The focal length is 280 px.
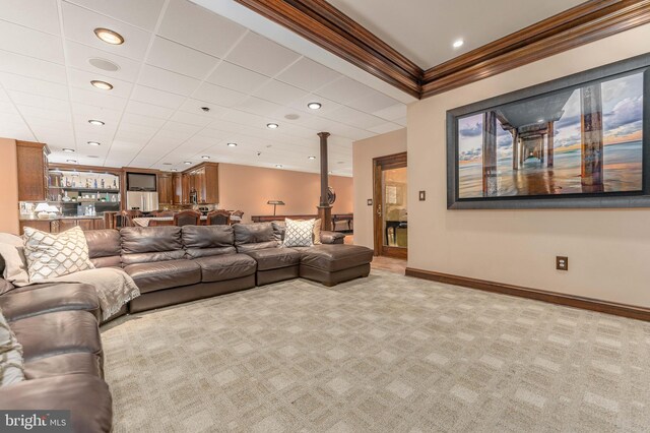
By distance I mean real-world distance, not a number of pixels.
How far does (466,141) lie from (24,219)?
345 inches

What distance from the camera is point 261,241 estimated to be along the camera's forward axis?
4414 mm

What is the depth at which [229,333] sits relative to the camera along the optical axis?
2.27 metres

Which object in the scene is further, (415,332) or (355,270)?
(355,270)

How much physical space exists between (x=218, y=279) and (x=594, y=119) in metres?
4.13

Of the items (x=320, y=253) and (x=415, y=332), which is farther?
(x=320, y=253)

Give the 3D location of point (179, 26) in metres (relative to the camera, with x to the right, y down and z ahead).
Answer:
(-1.30, -1.69, 2.49)

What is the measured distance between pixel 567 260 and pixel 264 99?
4144 millimetres

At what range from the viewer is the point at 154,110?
436 centimetres

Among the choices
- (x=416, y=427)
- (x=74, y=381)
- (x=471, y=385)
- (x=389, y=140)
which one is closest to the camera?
(x=74, y=381)

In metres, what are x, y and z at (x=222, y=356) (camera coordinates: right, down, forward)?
(-0.71, 0.97, 1.93)

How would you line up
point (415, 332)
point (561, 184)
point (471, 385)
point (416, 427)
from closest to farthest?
1. point (416, 427)
2. point (471, 385)
3. point (415, 332)
4. point (561, 184)

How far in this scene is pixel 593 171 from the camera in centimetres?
260

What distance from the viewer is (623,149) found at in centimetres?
246

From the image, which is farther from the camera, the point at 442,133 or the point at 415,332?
the point at 442,133

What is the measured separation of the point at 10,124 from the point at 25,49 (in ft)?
11.1

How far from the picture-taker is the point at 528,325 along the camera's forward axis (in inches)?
93.3

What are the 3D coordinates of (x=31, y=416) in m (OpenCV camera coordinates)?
(-0.75, 0.51, 0.71)

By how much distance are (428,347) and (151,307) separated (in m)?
2.64

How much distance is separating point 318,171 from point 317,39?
27.2 feet

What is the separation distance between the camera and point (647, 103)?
7.71ft

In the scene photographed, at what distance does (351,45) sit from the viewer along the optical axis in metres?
2.86

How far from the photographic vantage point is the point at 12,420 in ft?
2.31
